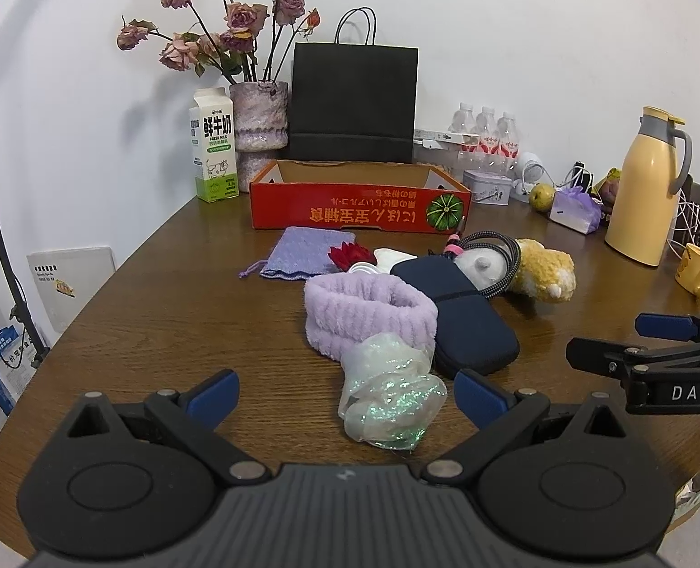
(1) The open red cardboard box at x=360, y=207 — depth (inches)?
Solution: ~19 in
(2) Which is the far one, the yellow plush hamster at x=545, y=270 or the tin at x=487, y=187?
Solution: the tin
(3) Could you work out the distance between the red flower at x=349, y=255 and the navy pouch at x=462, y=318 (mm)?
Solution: ~135 mm
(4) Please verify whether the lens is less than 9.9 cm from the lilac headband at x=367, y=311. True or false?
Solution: false
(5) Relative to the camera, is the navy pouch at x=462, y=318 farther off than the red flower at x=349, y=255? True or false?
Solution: false
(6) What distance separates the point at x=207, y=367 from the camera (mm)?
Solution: ~239 mm
